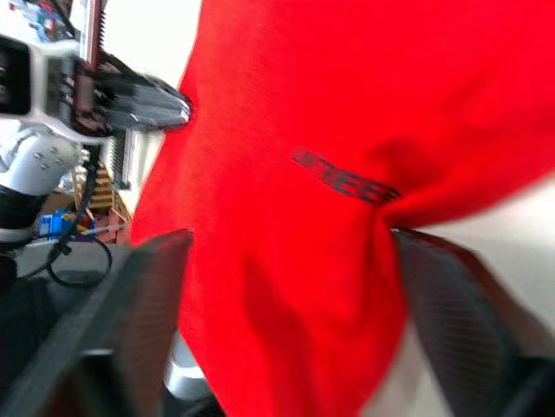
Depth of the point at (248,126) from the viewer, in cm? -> approximately 15.3 centimetres
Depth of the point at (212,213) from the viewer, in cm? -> approximately 17.4 centimetres
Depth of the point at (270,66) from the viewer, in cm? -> approximately 14.1 centimetres
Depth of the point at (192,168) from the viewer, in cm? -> approximately 19.3 centimetres
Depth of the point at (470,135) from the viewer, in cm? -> approximately 8.5 centimetres
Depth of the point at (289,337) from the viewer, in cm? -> approximately 12.4 centimetres
